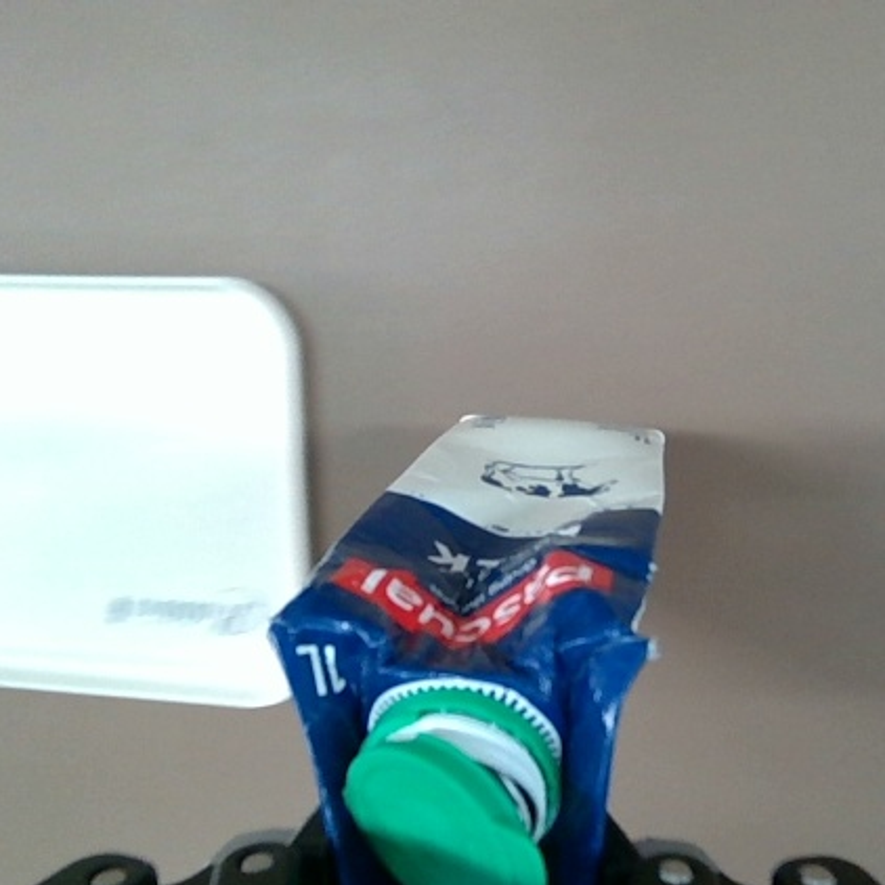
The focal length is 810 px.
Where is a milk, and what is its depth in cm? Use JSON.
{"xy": [491, 596], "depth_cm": 12.2}
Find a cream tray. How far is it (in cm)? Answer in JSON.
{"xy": [61, 504], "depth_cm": 41.4}
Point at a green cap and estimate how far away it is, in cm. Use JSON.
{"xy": [445, 808], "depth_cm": 10.1}
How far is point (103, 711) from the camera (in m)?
0.450
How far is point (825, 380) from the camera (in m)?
0.358
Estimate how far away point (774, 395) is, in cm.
36.2
